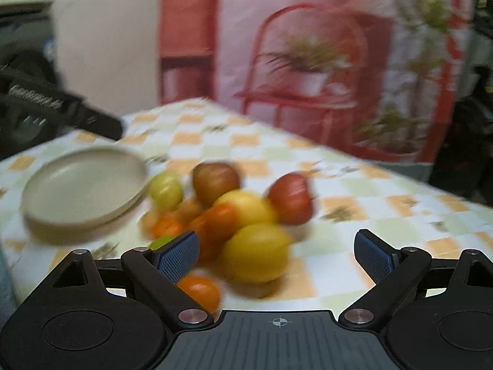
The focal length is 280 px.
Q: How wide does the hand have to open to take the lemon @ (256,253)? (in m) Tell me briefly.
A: The true width of the lemon @ (256,253) is 0.060 metres.
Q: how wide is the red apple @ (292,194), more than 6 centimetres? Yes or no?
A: No
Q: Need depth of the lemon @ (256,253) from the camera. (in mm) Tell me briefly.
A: The depth of the lemon @ (256,253) is 233 millimetres.
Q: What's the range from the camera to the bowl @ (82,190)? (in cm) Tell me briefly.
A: The range from the camera to the bowl @ (82,190) is 33.4 centimetres.
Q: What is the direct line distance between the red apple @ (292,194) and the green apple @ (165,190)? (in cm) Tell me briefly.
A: The estimated distance from the green apple @ (165,190) to the red apple @ (292,194) is 14.8 centimetres.
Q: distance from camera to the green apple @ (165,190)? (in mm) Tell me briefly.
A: The z-distance from the camera to the green apple @ (165,190) is 315 millimetres.
